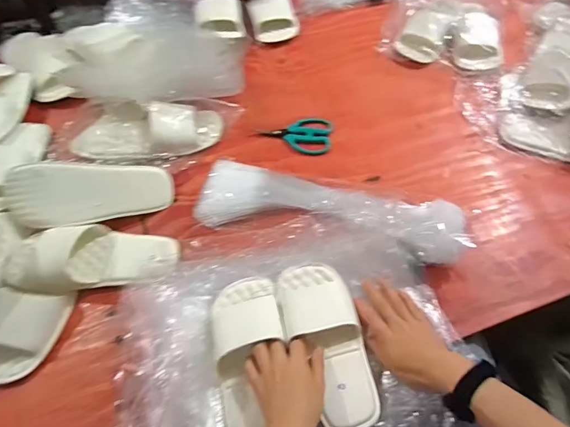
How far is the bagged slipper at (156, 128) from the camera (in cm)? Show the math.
Opposite edges: (76, 134), (223, 134)
Actual size across the line of sight ~ 26.5 cm
Size in the image = 223 - 76 = 147 px
Focal length ~ 410 px
Depth = focal length * actual size / size in the image = 410 * 26.5 / 147 = 73.9 cm
